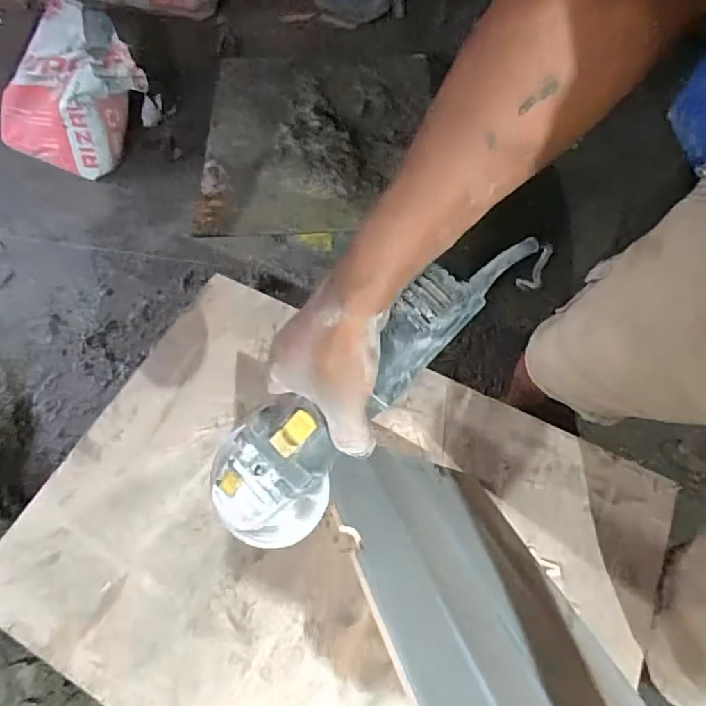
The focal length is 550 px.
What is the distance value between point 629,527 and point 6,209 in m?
1.858

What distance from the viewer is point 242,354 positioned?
870 millimetres

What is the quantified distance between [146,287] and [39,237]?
33.5cm

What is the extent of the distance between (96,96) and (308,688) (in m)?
1.449

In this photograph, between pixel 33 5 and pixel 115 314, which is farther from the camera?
pixel 33 5

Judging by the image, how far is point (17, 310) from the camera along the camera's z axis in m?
1.292

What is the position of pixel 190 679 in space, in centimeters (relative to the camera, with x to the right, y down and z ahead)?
(-19.3, 38.3, 67.0)

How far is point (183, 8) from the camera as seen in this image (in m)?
1.838

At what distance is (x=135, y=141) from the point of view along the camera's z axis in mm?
1540

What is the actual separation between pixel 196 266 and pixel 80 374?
36.9cm

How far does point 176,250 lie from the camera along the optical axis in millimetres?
1352

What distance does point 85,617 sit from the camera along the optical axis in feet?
2.276

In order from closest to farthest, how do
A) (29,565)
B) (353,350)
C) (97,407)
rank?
(353,350)
(29,565)
(97,407)

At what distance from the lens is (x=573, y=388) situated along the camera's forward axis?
2.609 feet

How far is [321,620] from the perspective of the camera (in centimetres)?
70.5

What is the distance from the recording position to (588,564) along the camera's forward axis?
746 mm

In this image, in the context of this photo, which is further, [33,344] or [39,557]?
[33,344]

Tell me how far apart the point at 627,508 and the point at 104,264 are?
48.98 inches

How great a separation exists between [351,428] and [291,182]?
0.763 meters

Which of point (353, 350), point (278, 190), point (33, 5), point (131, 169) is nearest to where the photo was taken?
point (353, 350)

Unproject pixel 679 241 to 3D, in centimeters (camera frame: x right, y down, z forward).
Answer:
(33.0, -11.5, 56.7)

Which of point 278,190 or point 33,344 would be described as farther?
point 33,344

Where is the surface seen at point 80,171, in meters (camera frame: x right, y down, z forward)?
(-0.763, -0.508, 1.482)
